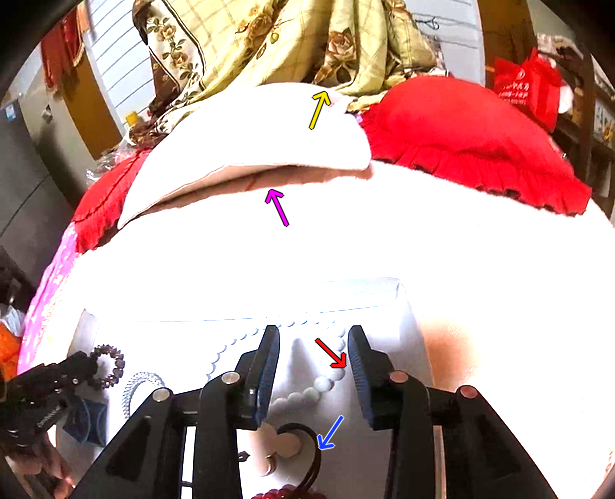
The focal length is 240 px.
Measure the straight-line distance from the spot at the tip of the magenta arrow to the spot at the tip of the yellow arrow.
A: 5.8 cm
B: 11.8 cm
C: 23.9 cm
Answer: C
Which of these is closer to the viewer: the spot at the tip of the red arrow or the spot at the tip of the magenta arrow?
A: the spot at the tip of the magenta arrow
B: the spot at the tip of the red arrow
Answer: B
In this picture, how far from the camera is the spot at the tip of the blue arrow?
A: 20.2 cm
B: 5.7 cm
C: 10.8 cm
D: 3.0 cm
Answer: C
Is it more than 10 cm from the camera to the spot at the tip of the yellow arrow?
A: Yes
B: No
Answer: A
